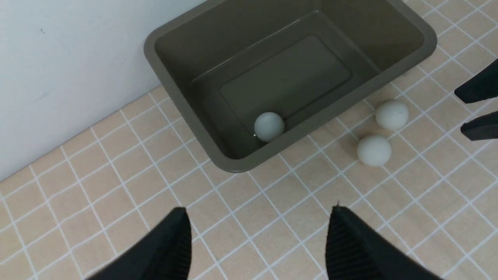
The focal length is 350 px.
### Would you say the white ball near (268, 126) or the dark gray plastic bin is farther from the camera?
The dark gray plastic bin

